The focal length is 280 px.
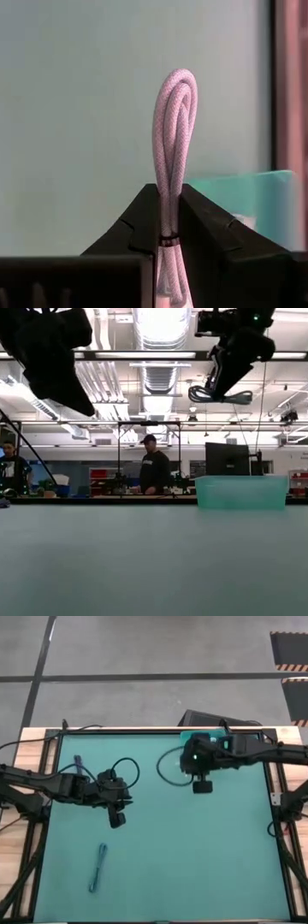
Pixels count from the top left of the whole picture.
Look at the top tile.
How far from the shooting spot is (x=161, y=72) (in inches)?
12.41

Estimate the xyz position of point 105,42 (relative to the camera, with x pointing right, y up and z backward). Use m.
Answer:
(-0.051, 0.118, -0.291)

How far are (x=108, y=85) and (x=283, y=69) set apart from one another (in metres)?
0.240

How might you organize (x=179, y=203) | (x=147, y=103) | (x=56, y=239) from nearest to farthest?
(x=179, y=203)
(x=56, y=239)
(x=147, y=103)

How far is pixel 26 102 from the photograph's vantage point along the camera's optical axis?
26.0cm

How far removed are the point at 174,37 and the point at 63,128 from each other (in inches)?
6.52

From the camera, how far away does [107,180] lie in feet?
0.946

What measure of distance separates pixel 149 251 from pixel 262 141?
343mm

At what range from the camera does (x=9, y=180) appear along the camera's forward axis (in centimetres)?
25.2

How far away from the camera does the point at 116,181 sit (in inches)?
11.49

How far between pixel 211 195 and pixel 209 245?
27.6cm

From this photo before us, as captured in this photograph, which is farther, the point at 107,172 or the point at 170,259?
the point at 107,172

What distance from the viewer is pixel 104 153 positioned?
287 mm

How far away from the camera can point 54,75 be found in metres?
0.270

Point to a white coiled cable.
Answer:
[173,136]

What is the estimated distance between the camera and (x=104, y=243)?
6.3cm

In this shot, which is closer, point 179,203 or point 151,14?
point 179,203

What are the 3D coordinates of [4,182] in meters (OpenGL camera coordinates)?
(-0.137, -0.026, -0.251)
